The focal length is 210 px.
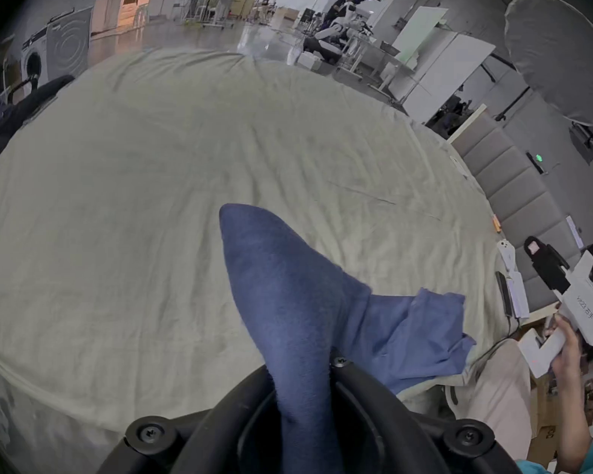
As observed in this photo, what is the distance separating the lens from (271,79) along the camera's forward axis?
571 millimetres

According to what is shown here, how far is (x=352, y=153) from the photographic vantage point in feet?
1.537

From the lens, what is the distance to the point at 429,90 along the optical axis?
7.272 ft

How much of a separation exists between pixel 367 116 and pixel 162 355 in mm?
836

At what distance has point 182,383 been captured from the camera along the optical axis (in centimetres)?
16.0

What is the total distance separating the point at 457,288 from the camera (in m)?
0.378

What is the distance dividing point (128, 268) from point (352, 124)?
2.063 ft

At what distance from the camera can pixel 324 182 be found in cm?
37.3

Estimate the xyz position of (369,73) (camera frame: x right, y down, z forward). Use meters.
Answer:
(1.503, -3.629, 3.666)

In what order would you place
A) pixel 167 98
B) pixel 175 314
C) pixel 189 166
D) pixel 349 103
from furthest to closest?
1. pixel 349 103
2. pixel 167 98
3. pixel 189 166
4. pixel 175 314

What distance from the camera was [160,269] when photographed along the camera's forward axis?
8.25 inches

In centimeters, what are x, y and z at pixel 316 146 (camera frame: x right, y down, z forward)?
(4.1, -19.2, 42.9)

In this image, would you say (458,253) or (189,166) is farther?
(458,253)

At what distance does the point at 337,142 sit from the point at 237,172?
0.268 metres

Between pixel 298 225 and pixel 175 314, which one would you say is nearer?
pixel 175 314

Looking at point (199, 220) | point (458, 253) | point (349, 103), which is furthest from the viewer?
point (349, 103)

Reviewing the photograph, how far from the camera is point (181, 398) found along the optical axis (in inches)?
5.94

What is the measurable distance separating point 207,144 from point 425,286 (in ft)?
1.520

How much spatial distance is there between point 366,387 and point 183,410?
19.6 cm

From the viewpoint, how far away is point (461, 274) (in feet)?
1.344

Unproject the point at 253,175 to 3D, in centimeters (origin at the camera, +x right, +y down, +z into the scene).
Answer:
(-6.7, -9.6, 32.3)

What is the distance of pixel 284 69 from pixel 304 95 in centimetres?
25.6

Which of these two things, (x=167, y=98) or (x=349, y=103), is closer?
(x=167, y=98)
